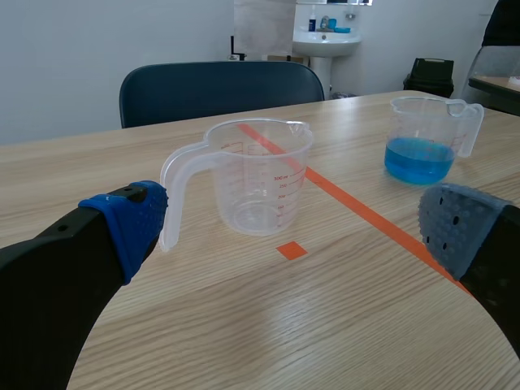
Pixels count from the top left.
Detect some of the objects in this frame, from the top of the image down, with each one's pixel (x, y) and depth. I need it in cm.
1. soap bottle: [313, 19]; 227.9 cm
2. white pedestal sink: [321, 48]; 218.1 cm
3. black trash bin: [433, 76]; 231.2 cm
4. dark blue chair: [160, 93]; 63.2 cm
5. clear plastic measuring cup: [427, 137]; 35.5 cm
6. blue liquid: [410, 160]; 37.6 cm
7. clear plastic measuring cup: [258, 166]; 24.2 cm

